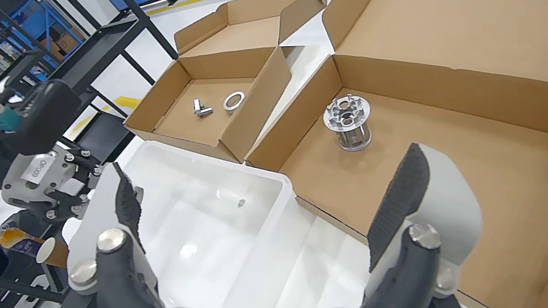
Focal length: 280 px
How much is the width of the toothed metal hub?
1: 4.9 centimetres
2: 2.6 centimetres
1

